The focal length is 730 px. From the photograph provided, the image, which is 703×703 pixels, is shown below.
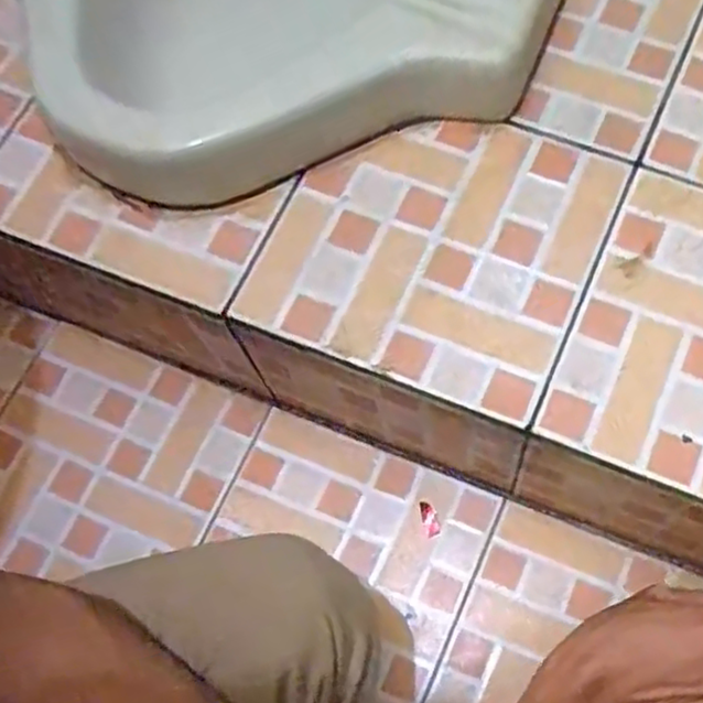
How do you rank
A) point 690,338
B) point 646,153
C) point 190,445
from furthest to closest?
1. point 190,445
2. point 646,153
3. point 690,338

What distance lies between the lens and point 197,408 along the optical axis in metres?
0.613

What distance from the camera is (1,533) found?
59.9 cm

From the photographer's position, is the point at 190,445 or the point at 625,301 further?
the point at 190,445

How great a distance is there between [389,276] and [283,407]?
6.81 inches

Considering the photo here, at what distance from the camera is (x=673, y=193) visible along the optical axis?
18.50 inches

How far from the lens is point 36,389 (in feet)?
2.147

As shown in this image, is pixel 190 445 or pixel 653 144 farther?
pixel 190 445

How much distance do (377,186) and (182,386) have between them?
245 mm

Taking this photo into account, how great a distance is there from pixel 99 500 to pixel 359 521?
20.6cm

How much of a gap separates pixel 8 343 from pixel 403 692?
44.1 centimetres

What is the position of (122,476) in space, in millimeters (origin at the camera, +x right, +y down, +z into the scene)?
(-177, 101, 598)

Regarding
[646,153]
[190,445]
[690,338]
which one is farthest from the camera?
[190,445]

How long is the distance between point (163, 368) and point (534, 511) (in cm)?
32.7

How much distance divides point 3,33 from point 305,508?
409 mm

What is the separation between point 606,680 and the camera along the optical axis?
364 millimetres

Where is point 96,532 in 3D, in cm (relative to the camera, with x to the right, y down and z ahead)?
(-19.7, 14.4, 59.1)

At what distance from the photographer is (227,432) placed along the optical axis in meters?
0.598

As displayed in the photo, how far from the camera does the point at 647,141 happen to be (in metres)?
0.487

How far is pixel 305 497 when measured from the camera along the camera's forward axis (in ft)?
1.862

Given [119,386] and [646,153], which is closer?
[646,153]

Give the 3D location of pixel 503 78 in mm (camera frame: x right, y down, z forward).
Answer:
(100, -175, 497)

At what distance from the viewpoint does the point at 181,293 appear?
18.93 inches
